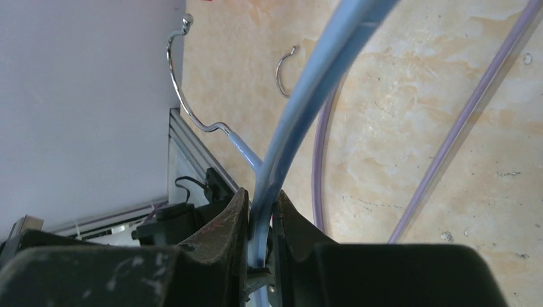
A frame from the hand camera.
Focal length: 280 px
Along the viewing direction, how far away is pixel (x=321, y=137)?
~0.291 metres
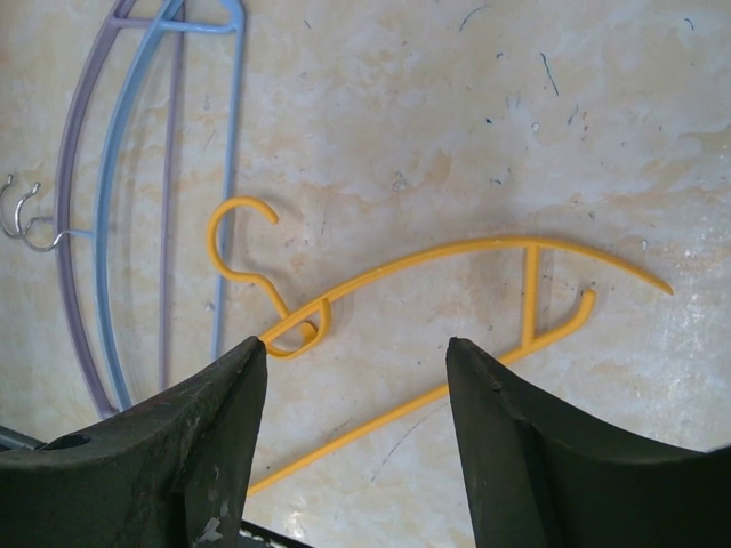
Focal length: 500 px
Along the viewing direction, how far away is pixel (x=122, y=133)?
~0.381 metres
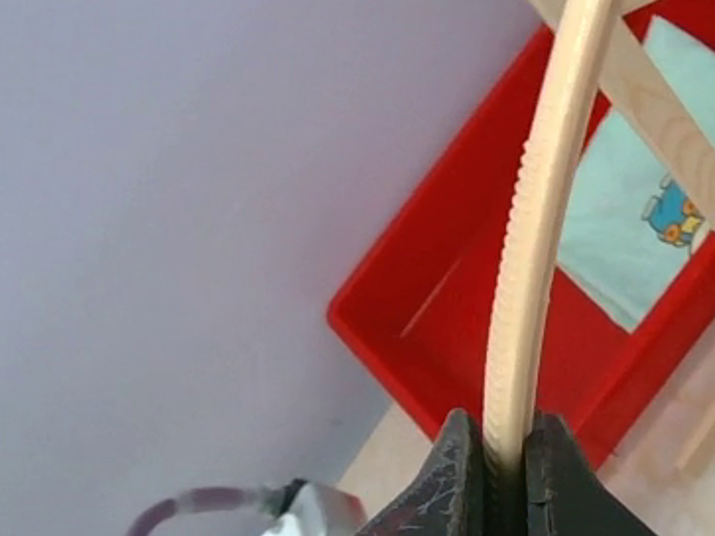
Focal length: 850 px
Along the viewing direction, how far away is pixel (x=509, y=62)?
~0.766 metres
